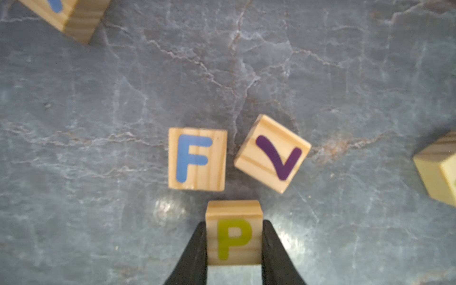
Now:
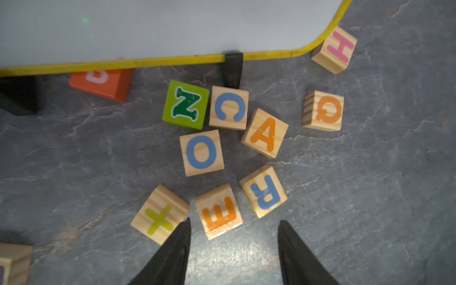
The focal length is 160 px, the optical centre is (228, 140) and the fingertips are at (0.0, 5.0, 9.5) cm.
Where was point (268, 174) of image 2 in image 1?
out of view
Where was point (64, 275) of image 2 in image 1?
[313, 187]
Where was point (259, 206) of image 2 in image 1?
out of view
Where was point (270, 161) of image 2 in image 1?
out of view
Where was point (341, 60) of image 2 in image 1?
out of view
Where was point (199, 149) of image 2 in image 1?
out of view
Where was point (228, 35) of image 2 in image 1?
out of view
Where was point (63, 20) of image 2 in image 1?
out of view
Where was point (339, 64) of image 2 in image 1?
out of view
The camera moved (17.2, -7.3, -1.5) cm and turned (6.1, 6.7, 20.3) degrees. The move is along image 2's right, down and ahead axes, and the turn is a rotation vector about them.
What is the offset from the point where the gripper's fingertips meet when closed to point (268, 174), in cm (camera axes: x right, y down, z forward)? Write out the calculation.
Same point in image 1: out of view, so can't triangulate
Estimated depth ≈ 13.3 cm
Right of the camera ≈ 3.3 cm
Down from the camera ≈ 2.6 cm
Offset = (right, down, depth) − fingertips = (3.3, 2.6, 13.3) − (0.0, 5.0, 9.5) = (3.3, -2.4, 3.8) cm
Between the fingers? no
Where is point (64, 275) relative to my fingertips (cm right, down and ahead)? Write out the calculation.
Same point in image 1: (313, 187)
Lens distortion: small
Corrected for the turn = (313, 187) rotated by (-6.1, -6.7, -20.3) degrees = (306, 174)
Disparity in x = 306 − 64 = 242 px
Pixels from centre = 306 − 228 = 78 px
Depth = (focal length × move right − pixels from centre × move ahead) / disparity = (160 × 17.2 − 78 × (-1.5)) / 242 = (2752 − (-117)) / 242 = 2869 / 242 = 11.9 cm
Right of the camera ≈ -12.3 cm
Down from the camera ≈ 9.4 cm
Offset = (right, down, depth) − fingertips = (-12.3, 9.4, 11.9) − (0.0, 5.0, 9.5) = (-12.3, 4.4, 2.4) cm
Between the fingers? no
